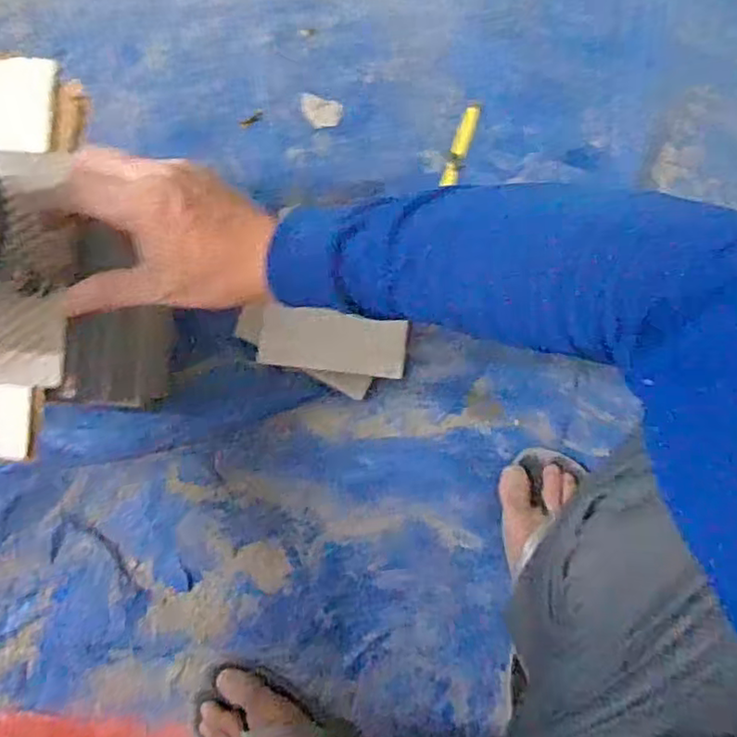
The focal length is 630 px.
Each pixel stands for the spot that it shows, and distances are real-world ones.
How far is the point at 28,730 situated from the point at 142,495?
25.2 centimetres

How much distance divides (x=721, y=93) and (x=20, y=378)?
2.512 feet

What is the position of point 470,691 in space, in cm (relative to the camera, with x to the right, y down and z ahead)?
(10.4, 33.0, 64.8)

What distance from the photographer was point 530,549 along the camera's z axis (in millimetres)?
662

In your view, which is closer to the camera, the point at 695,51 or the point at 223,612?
the point at 223,612

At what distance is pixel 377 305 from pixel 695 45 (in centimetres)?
47.5

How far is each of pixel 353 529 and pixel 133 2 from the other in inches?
24.71

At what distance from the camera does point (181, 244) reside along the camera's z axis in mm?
354

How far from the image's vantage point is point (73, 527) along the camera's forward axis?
0.636 m

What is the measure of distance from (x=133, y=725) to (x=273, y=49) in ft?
2.378

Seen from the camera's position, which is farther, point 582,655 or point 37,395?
point 582,655

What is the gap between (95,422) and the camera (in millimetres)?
629

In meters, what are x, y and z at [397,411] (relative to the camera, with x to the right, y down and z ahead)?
(0.030, 0.045, 0.670)

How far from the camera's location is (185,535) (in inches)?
25.63

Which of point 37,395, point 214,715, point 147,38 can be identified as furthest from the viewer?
point 147,38

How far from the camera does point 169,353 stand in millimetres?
642

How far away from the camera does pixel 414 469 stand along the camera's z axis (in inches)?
26.69

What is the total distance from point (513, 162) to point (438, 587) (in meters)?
0.466

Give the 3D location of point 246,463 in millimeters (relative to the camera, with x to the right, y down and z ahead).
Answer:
(-129, 100, 662)

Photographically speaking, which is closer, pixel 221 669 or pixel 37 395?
pixel 37 395

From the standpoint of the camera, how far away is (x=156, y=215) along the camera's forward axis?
347 millimetres

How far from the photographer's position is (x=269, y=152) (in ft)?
2.221

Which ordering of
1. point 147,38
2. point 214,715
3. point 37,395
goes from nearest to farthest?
point 37,395, point 214,715, point 147,38
